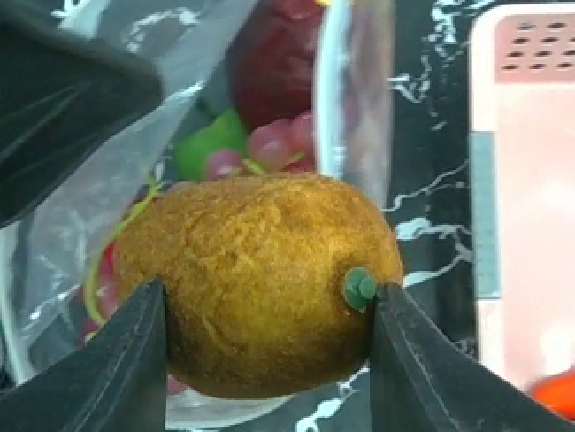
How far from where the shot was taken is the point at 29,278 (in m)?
0.274

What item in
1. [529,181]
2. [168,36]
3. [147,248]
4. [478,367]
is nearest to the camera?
[478,367]

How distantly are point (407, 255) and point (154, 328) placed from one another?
0.332 meters

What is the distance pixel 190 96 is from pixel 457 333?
21.9 centimetres

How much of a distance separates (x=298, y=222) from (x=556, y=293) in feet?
1.051

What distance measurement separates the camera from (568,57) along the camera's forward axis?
416 mm

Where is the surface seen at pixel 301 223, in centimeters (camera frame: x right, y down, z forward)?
(0.3, 0.1, 13.8)

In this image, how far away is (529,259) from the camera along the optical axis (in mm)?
425

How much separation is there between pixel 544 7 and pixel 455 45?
9.2cm

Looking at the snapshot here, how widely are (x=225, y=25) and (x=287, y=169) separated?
0.064m

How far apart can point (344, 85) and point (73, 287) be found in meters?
0.131

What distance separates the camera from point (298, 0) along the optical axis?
324 mm

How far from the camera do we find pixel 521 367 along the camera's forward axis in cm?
41.4

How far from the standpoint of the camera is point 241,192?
0.146 meters

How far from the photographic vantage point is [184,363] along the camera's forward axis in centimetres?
14.0

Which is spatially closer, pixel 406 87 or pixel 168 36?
pixel 168 36

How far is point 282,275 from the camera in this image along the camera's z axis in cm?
13.4

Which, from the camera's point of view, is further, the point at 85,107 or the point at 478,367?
the point at 85,107

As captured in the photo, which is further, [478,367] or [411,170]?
[411,170]

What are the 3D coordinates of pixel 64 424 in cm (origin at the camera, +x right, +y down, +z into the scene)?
(-2.3, 2.2, 8.1)

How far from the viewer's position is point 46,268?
0.278 m

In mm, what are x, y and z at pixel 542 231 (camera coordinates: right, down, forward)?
(142, 8, 428)

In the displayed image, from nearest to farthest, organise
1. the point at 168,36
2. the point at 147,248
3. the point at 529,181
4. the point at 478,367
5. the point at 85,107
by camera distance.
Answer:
the point at 478,367 → the point at 147,248 → the point at 85,107 → the point at 168,36 → the point at 529,181
